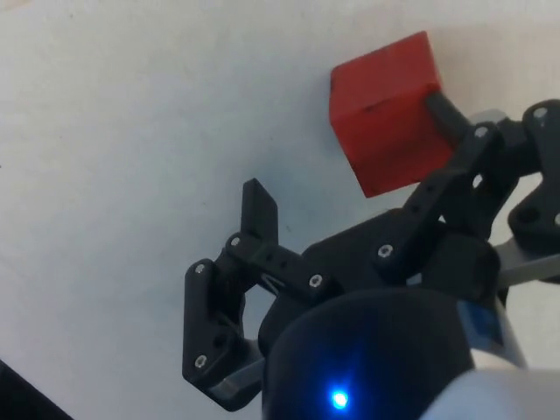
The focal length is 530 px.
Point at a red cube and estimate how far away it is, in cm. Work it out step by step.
Position in the image: (391, 142)
Edges: (370, 54), (413, 182)
Apparent size = √((413 − 370)² + (182 − 54)²) = 135 px
Physical size ≈ 6.5 cm
Distance = focal length × physical size ÷ apparent size = 530 × 6.5 ÷ 135 = 25.5 cm
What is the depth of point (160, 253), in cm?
38.1
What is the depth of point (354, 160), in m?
0.241
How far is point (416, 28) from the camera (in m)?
0.254
